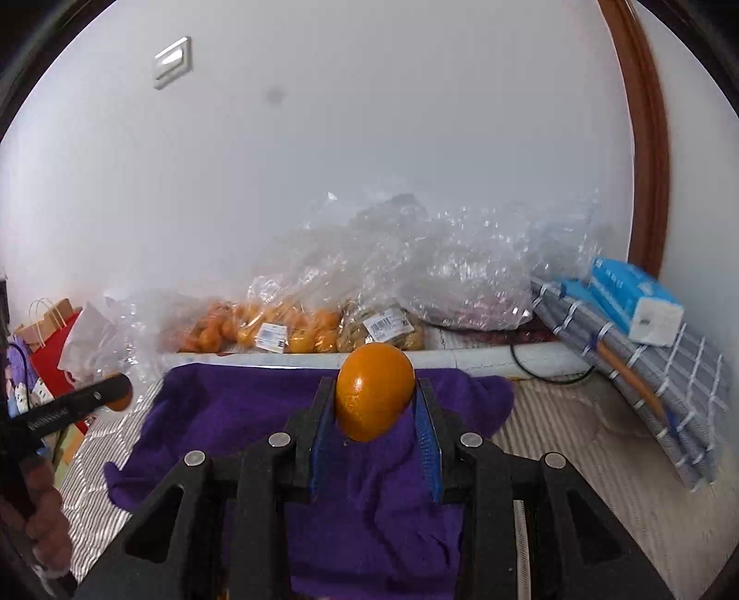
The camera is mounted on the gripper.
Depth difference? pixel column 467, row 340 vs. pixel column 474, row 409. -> 12.0 centimeters
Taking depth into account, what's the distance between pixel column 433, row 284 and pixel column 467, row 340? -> 8.2 centimeters
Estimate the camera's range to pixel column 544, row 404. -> 24.2 centimeters
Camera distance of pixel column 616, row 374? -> 19.1 centimeters
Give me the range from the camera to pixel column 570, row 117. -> 27.7 centimeters
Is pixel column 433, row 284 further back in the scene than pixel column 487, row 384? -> yes
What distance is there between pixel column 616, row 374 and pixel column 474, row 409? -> 14.9 centimeters
